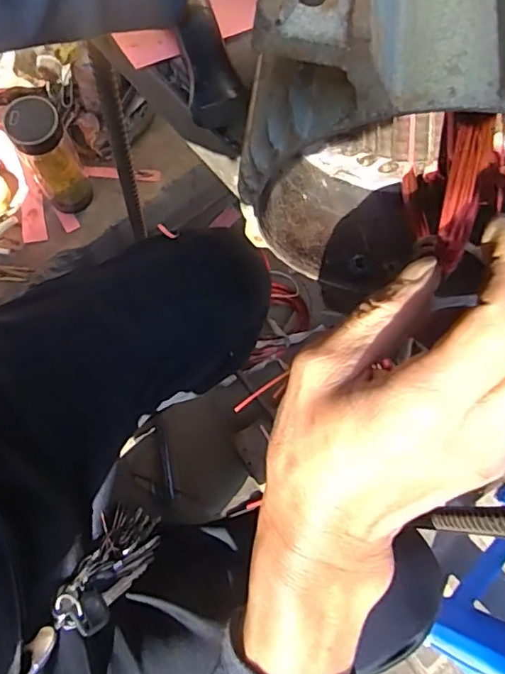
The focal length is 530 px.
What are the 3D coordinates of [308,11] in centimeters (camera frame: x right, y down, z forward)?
(1.6, -9.6, 15.3)

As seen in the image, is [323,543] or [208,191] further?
[208,191]

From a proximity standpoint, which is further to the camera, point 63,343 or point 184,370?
point 184,370

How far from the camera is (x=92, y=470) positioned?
0.470 m

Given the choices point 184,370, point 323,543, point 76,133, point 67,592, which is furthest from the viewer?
point 76,133

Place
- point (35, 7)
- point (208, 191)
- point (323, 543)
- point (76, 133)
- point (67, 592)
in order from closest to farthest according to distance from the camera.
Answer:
point (323, 543)
point (35, 7)
point (67, 592)
point (76, 133)
point (208, 191)

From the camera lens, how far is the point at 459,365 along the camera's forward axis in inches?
6.74

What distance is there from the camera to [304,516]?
21.2 centimetres

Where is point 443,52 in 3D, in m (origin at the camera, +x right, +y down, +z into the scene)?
(0.062, -0.093, 0.172)

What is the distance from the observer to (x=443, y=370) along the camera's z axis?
0.173m

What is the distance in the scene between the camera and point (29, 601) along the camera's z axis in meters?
0.423

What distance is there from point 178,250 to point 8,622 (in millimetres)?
334

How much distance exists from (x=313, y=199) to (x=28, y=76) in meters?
0.572

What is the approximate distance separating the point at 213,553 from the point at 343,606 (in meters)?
0.265

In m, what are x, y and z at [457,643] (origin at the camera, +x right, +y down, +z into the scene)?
(0.328, 0.492, 0.893)

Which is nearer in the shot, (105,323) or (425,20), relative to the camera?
(425,20)

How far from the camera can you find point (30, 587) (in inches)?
16.78

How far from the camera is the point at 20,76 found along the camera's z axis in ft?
2.206

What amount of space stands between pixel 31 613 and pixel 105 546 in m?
0.075

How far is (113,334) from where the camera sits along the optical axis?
0.480 meters

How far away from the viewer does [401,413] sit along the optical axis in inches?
6.92

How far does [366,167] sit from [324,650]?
0.239m
